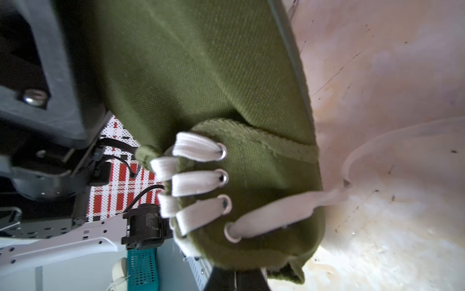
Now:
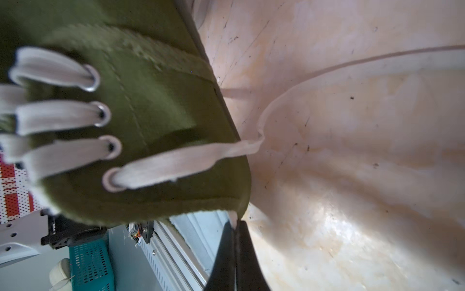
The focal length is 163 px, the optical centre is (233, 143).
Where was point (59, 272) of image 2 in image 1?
[119, 269]
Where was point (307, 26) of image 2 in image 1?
[389, 75]
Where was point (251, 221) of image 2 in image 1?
[317, 263]
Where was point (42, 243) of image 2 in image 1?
[122, 242]
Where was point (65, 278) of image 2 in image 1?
[122, 276]
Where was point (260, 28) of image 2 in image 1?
[332, 74]
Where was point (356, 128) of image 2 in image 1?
[462, 185]
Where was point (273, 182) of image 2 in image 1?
[345, 226]
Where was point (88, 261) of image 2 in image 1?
[140, 265]
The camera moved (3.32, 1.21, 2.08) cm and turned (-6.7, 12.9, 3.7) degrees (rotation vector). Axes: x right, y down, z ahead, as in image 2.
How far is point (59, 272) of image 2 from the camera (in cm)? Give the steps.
Match in image 1: (119, 269)
Lens distortion: small, but non-square pixels can throw off triangulation
Depth by eye ≈ 52.7 cm
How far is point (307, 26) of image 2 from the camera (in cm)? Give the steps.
Match in image 1: (389, 75)
Lens distortion: small, but non-square pixels can throw off triangulation
Depth by eye ≈ 13.5 cm
